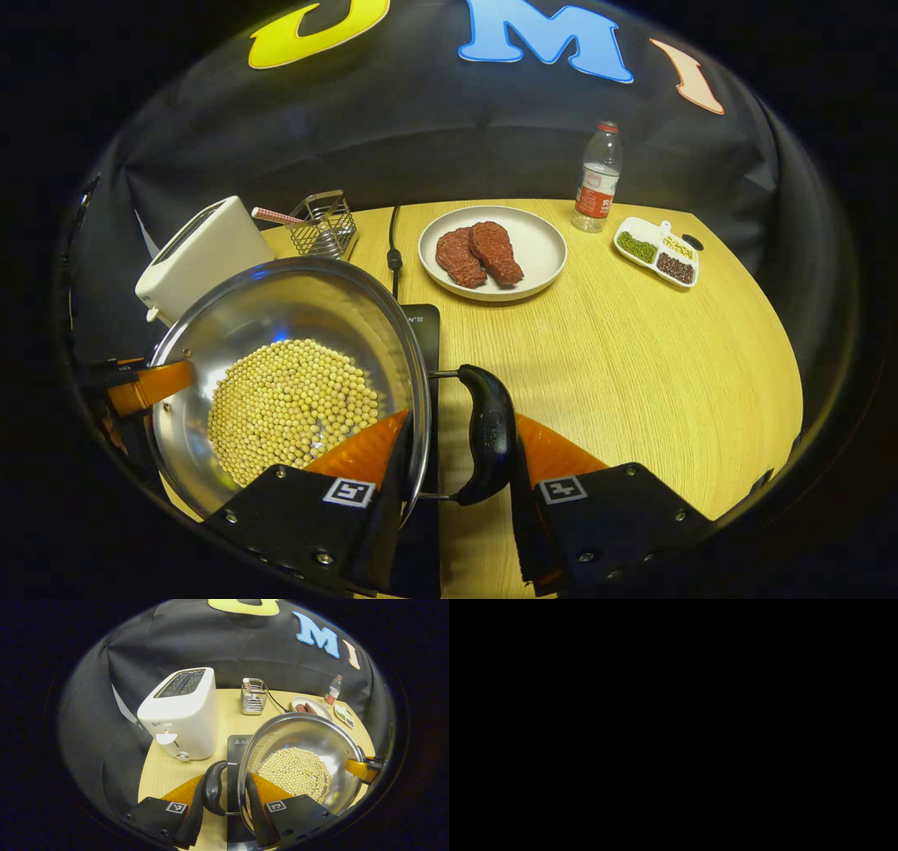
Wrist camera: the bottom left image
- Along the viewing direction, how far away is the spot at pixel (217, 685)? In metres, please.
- 0.49 metres
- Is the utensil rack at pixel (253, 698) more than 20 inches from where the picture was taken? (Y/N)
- N
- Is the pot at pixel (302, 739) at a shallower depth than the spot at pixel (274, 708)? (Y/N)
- Y
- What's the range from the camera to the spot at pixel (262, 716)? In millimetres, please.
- 376 millimetres
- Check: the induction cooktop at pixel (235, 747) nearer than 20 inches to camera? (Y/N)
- Y
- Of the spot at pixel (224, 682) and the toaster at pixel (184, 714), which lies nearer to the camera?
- The toaster at pixel (184, 714)
